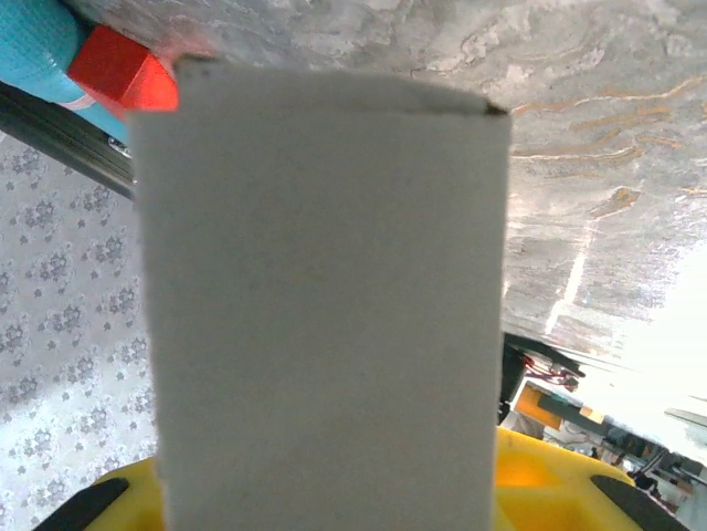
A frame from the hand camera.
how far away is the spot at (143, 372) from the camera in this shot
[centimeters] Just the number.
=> 72.6
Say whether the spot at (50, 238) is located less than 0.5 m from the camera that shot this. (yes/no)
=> no
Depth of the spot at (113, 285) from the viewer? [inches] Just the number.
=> 28.2
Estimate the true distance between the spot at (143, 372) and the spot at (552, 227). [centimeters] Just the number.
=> 73.7
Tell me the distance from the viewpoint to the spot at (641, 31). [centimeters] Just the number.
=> 7.3
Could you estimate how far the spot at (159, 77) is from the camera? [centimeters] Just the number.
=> 21.7
